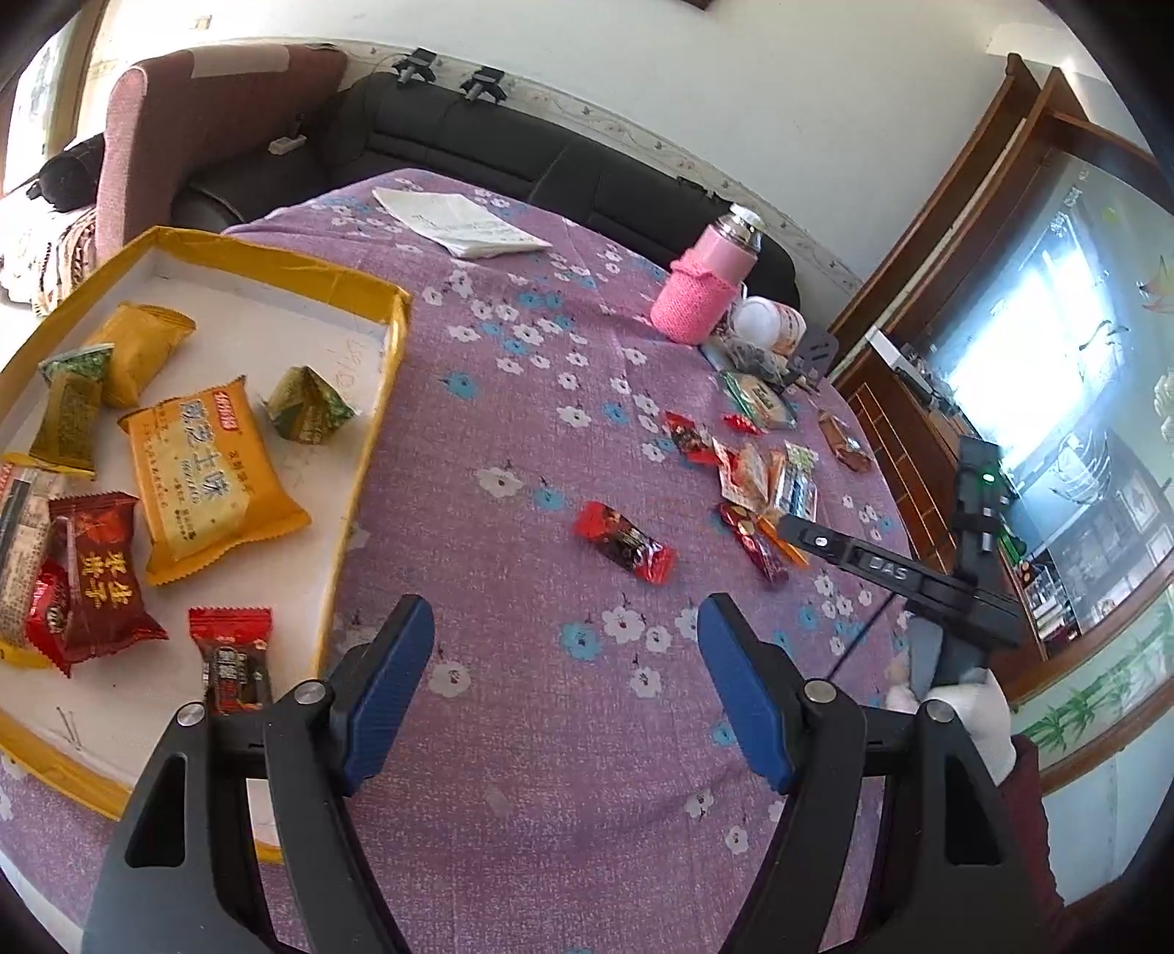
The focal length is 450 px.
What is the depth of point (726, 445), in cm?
39.8
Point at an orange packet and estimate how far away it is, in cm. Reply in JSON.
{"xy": [213, 494], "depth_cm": 15.3}
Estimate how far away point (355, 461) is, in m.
0.221
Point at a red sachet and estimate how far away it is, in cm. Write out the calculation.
Position in the image: (613, 534)
Opposite edges: (580, 512), (668, 573)
Size in the image = √((668 - 580)² + (573 - 512)²) = 107 px
Actual size ≈ 6.7 cm
Depth = focal length × actual size / size in the image = 450 × 6.7 / 107 = 28.2 cm
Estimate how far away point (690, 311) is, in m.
0.486
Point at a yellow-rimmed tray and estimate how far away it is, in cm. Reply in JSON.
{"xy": [266, 310], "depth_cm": 24.7}
